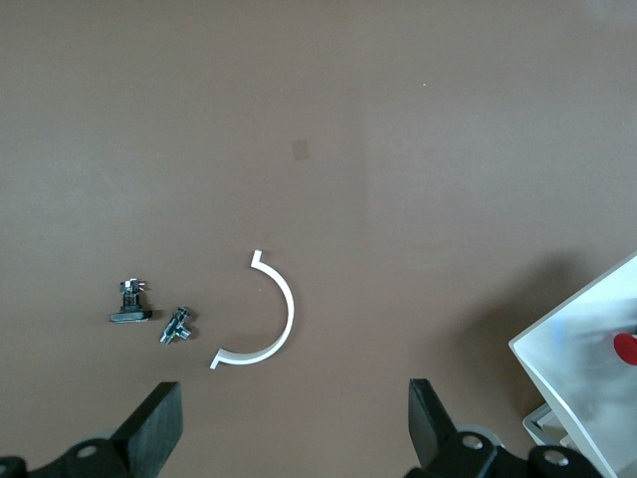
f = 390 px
What's the length of the vector from the spot at pixel (593, 230) to the spot at pixel (438, 227) in cm? Just the number.
Answer:
25.1
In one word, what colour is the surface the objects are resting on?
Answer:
Brown
Taking depth into account, what's the distance between the spot at pixel (554, 124) and the table located at (294, 429) in cm? Just the number.
Answer:
63.1
Compute the norm of the vector from the spot at pixel (447, 32) to the spot at pixel (417, 425). Use cm. Just the number.
Answer:
60.7
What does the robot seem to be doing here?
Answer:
Possibly picking up small parts
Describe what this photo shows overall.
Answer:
A plain brownish-grey surface is seen from above, with two black gripper fingers at the bottom edge. A white curved piece and two small dark fittings with metallic parts lie on the left side. At the lower right is part of a white box-like container with a round red item in it.
